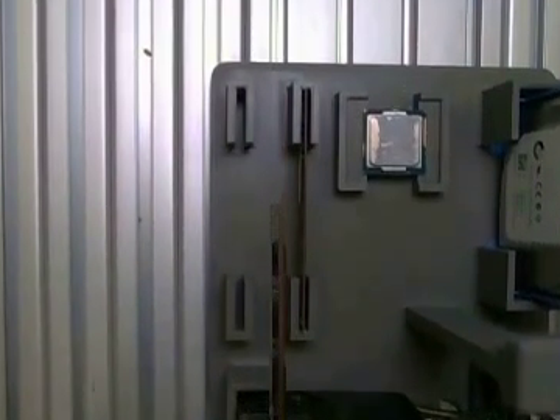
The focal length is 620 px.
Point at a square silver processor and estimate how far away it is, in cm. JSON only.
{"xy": [395, 131], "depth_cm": 34.8}
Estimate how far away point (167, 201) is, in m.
0.36
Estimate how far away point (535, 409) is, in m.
0.23
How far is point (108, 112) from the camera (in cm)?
36.1
